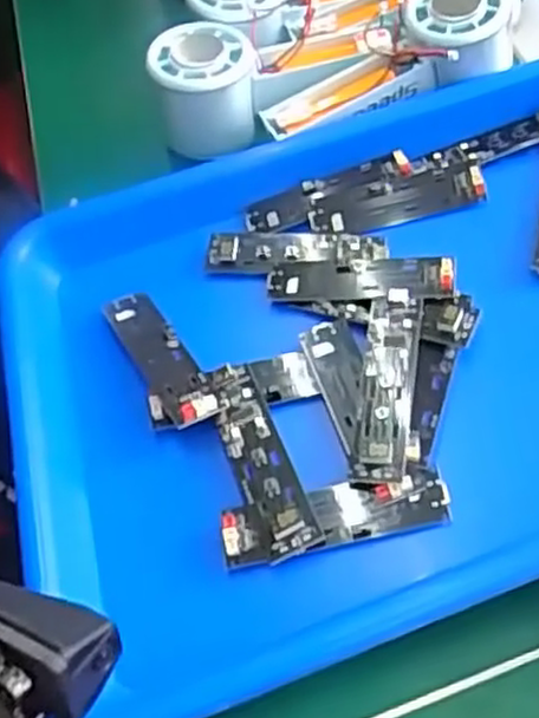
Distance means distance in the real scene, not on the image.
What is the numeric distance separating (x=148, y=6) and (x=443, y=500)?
0.444 meters

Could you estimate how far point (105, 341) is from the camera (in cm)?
42.4

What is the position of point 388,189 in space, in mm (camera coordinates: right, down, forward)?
(62, -89, 428)

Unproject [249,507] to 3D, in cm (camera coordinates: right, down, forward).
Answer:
(-0.7, 5.9, 35.6)

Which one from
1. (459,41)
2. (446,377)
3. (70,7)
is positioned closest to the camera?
(446,377)

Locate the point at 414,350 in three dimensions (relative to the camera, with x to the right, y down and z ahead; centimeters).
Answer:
(6.6, -0.5, 37.8)

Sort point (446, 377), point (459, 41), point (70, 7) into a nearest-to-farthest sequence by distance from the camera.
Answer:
point (446, 377) < point (459, 41) < point (70, 7)

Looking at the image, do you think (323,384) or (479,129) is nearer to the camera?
(323,384)

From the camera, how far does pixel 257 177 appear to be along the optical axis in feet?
1.448

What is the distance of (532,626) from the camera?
0.329m

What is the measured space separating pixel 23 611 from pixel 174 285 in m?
0.185

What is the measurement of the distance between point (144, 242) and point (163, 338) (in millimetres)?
73

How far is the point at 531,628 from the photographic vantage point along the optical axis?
32.9cm

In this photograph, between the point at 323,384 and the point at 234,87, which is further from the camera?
the point at 234,87

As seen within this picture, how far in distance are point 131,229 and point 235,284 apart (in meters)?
0.068

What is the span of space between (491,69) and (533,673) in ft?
0.995

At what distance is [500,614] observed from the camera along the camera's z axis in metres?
0.333

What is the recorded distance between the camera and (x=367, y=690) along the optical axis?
32.9cm

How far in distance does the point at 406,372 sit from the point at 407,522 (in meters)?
0.065

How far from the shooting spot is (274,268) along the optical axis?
1.388 feet

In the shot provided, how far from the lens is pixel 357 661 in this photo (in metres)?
0.333

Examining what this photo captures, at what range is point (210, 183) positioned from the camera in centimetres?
44.2
